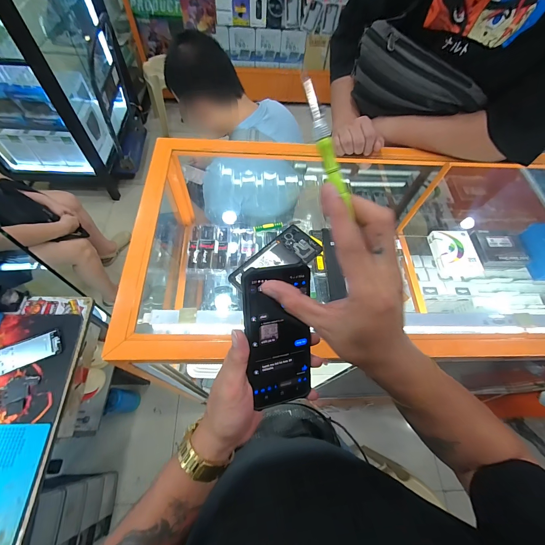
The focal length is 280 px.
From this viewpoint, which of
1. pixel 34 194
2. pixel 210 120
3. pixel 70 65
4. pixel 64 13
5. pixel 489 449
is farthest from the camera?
pixel 70 65

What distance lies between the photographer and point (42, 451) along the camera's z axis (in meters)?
0.641

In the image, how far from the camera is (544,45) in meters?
0.488

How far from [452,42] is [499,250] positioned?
1.740 ft

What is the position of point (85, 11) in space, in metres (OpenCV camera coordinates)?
(-1.040, -1.451, 1.562)

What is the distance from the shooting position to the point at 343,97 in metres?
0.656

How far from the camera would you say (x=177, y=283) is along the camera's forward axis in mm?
723

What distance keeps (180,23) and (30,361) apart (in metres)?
2.293

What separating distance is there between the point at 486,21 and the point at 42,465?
1274 mm

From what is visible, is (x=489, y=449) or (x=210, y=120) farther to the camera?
(x=210, y=120)

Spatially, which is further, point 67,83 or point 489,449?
point 67,83

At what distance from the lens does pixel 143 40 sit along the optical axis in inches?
79.03

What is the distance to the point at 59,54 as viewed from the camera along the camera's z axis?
1682mm

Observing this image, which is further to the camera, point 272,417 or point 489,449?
point 272,417

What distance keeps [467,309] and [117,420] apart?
4.841ft

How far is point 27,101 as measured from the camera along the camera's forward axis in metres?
1.357

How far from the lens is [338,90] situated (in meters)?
0.666

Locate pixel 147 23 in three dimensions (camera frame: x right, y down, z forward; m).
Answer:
(-0.863, -1.717, 1.939)

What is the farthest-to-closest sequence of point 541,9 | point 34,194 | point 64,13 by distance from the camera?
1. point 64,13
2. point 34,194
3. point 541,9

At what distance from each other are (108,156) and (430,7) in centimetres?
186.8

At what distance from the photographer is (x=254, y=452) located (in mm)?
445

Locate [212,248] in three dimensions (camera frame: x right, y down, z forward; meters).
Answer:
(-0.156, -0.062, 0.732)

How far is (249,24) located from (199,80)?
1625 millimetres
